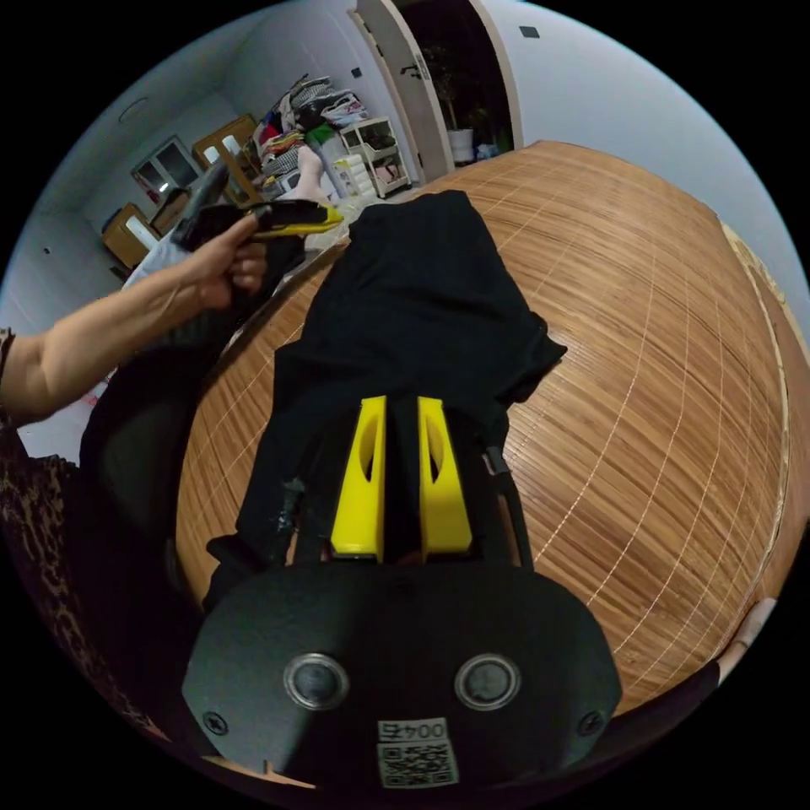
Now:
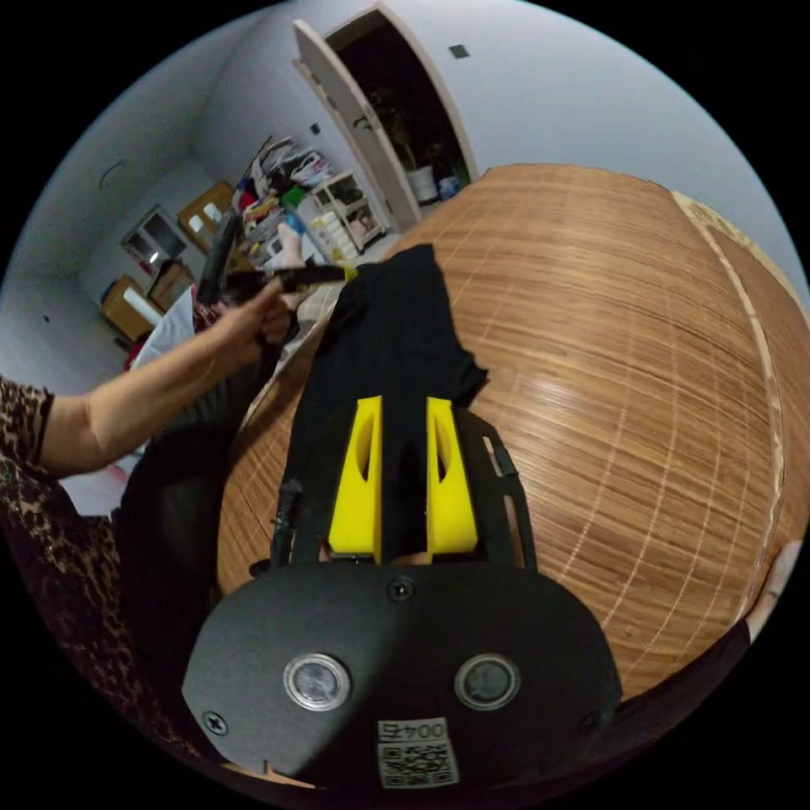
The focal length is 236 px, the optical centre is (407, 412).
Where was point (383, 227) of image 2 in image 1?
[410, 179]
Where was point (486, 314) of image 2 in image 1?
[538, 268]
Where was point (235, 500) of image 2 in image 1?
[201, 443]
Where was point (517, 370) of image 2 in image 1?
[573, 337]
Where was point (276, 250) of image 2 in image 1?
[292, 185]
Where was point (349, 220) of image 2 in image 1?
[375, 166]
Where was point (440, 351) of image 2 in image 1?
[483, 294]
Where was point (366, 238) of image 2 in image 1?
[390, 186]
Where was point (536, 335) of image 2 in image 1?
[594, 305]
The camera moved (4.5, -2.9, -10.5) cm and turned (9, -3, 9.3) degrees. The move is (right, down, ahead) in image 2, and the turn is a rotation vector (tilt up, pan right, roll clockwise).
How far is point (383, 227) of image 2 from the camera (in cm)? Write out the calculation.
Match in image 1: (410, 179)
Lens distortion: too large to triangulate
Estimated depth ~ 314.7 cm
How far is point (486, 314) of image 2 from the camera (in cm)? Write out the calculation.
Match in image 1: (538, 268)
Lens distortion: too large to triangulate
Estimated depth ~ 48.9 cm
